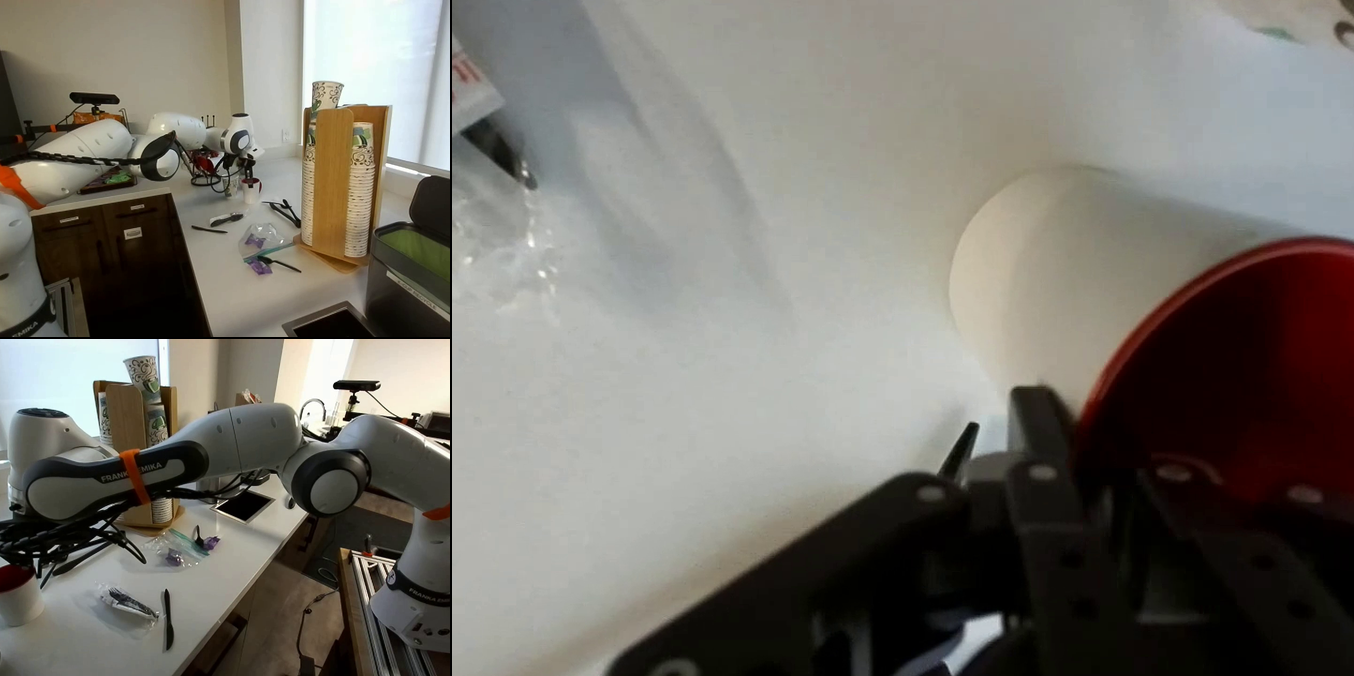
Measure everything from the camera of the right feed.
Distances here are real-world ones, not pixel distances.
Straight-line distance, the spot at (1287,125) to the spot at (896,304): 5.5 inches.
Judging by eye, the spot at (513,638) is 10.3 inches from the camera.
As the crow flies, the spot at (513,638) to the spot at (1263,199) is 11.4 inches.
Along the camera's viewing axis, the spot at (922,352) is 10.1 inches out.
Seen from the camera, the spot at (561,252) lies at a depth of 8.5 inches.
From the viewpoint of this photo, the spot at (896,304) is 9.7 inches away.
